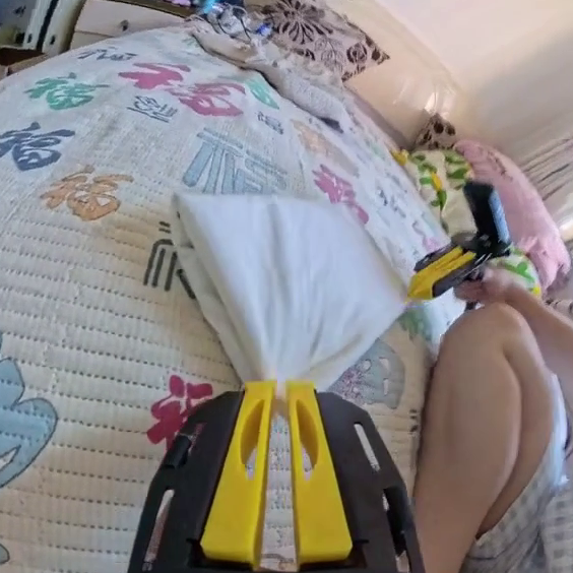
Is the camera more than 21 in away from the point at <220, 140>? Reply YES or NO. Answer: NO.
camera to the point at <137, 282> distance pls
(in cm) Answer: Roughly 17.7 cm.
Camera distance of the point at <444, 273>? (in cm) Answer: The depth is 33.5 cm.
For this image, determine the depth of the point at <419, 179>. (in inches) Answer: The camera is 45.7 in from the point at <419, 179>.
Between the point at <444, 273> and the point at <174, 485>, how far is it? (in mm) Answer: I get 366 mm.
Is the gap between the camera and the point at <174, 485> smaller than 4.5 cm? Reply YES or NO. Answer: NO.
